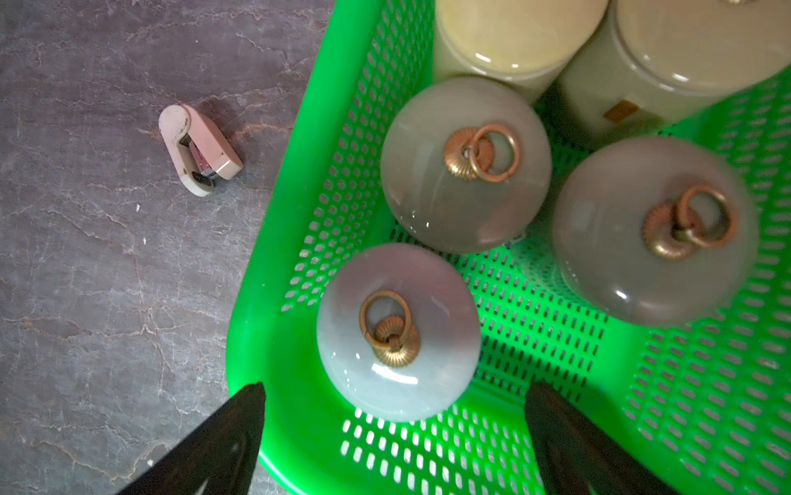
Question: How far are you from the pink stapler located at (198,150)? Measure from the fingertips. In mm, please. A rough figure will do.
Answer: 242 millimeters

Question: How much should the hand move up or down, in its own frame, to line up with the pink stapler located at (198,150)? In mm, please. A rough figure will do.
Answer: up by 49 millimeters

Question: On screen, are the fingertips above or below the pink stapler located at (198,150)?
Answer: below

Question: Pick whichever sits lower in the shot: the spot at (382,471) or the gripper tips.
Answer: the spot at (382,471)

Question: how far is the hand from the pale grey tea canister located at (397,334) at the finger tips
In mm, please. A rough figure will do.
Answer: 35 millimeters

